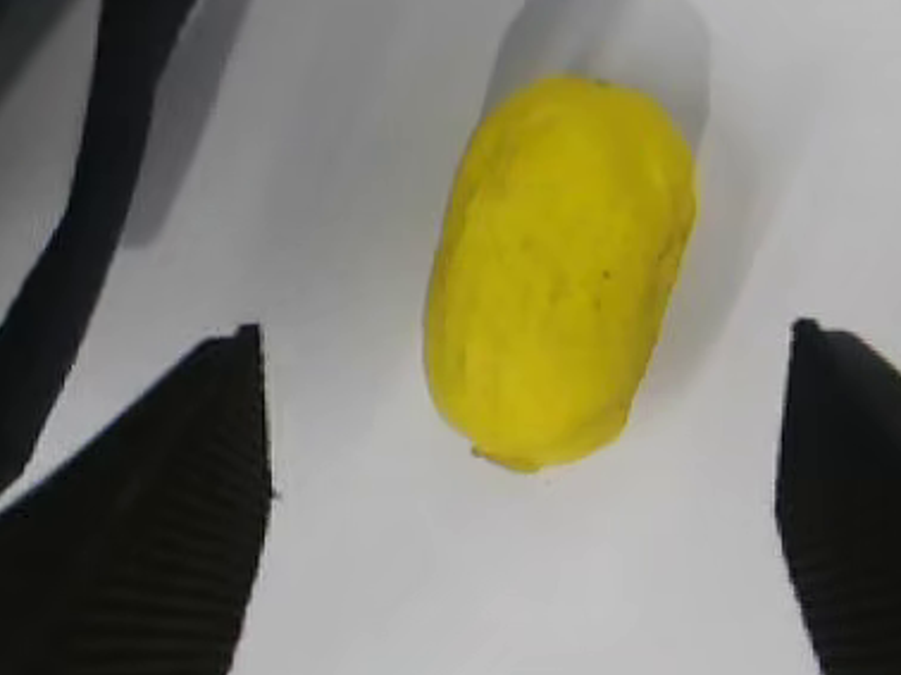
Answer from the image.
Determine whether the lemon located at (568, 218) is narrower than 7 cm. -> yes
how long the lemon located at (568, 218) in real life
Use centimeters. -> 6.7 cm or so.
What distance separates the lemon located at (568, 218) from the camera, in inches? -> Around 7.6 in.
